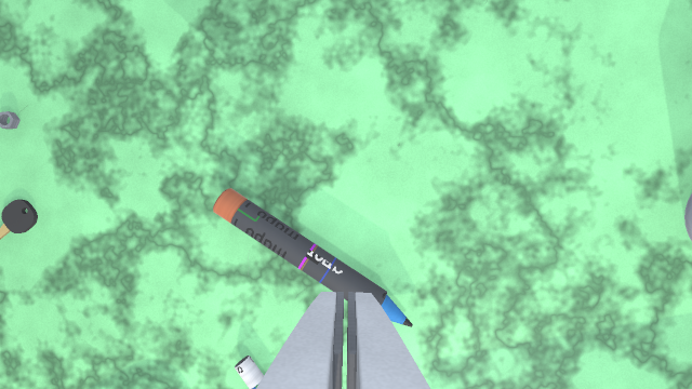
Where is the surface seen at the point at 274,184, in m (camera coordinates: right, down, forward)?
(-0.043, -0.006, 0.232)

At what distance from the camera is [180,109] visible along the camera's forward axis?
235mm

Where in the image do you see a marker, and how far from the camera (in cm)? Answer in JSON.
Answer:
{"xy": [301, 251], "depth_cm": 21.5}

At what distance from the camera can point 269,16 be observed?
0.759 ft

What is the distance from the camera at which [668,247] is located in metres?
0.22

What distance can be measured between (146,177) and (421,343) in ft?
0.63

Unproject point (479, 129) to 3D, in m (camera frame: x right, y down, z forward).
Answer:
(0.078, -0.038, 0.226)

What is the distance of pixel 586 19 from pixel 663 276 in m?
0.15

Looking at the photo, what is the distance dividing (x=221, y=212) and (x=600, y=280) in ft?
0.72

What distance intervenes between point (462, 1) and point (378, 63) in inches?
2.35

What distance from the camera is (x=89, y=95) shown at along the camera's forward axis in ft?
0.78

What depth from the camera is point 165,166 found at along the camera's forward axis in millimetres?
236

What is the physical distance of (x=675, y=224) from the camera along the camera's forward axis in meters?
0.22

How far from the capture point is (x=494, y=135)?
0.740 ft

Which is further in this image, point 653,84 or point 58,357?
point 58,357

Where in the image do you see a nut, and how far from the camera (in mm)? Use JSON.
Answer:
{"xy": [13, 120], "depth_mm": 235}

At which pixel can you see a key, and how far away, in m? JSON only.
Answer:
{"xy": [17, 217], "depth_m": 0.238}

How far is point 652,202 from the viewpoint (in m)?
0.22
